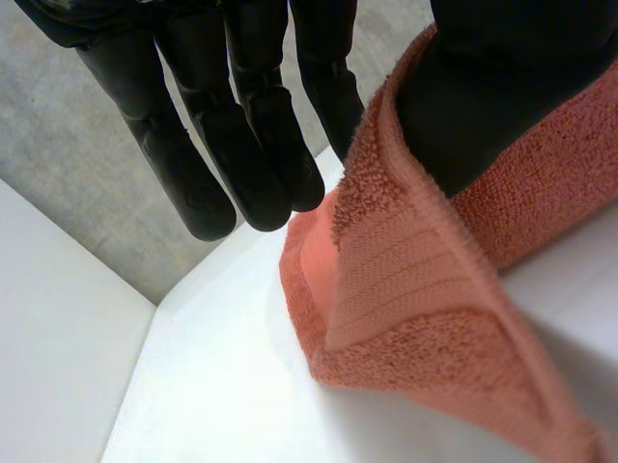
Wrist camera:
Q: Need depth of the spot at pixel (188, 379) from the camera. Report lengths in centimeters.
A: 34.4 centimeters
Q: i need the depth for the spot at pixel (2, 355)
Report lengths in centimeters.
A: 36.1 centimeters
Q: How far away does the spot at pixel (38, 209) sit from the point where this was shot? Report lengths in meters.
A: 0.590 meters
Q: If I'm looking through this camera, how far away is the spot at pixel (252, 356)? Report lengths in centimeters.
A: 29.2 centimeters
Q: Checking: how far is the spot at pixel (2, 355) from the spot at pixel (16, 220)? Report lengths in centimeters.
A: 23.9 centimeters
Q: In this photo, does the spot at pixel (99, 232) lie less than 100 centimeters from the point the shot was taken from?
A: yes
